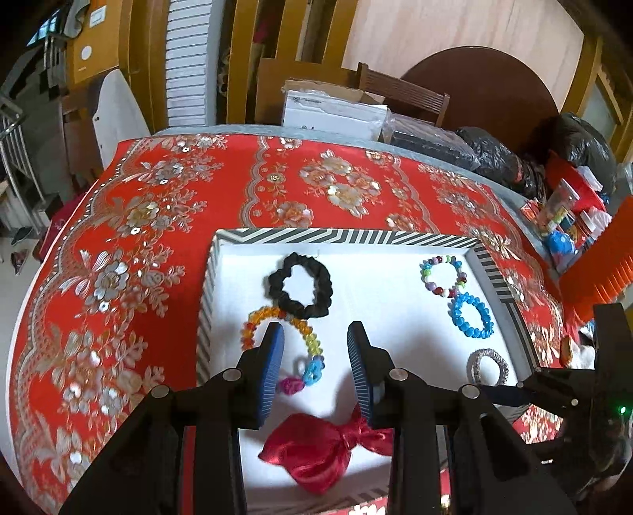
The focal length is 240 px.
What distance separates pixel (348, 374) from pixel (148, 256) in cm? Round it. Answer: 23 centimetres
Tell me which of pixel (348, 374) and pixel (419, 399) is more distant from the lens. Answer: pixel (348, 374)
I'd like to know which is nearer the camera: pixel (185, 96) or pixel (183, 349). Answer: pixel (183, 349)
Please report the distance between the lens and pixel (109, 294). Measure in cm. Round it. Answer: 18 centimetres
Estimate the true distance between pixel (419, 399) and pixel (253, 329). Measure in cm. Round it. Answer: 15 centimetres
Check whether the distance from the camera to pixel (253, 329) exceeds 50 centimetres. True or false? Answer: false
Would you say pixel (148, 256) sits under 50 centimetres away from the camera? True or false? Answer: true
